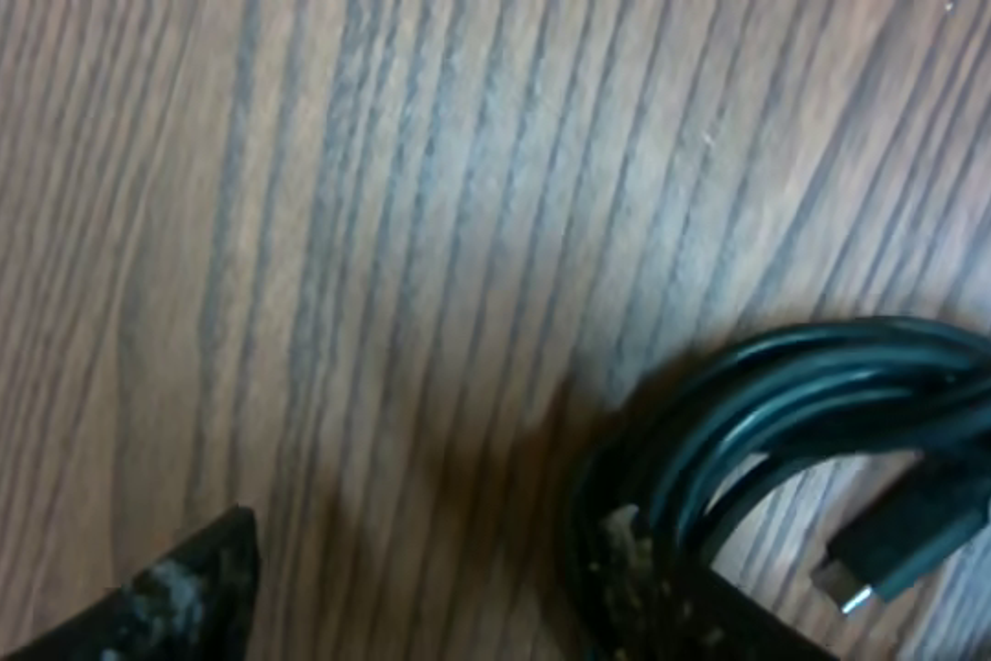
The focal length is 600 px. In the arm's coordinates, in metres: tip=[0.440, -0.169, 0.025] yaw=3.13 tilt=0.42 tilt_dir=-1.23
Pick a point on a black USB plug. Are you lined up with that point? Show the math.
Black USB plug: pixel (918, 524)
Going straight down, the gripper lands at: (462, 485)
Offset right in the image ≈ 0.085 m
Offset up in the image ≈ -0.002 m
Image right, in the arm's axes = (cos(yaw), sin(yaw)) = (cos(3.13), sin(3.13)) = (-1.000, 0.012)
Image up, in the arm's axes = (-sin(yaw), cos(yaw)) = (-0.012, -1.000)
Move = offset right · image right + offset up · image up = 0.085 · (-1.000, 0.012) + (-0.002) · (-0.012, -1.000) = (-0.085, 0.003) m
Goal = tip + move = (0.440, -0.169) + (-0.085, 0.003) = (0.355, -0.166) m
Distance to move = √((-0.085)² + 0.003²) = 0.085 m
Lined up (within 0.02 m)? 0.085 ≥ 0.02, so no
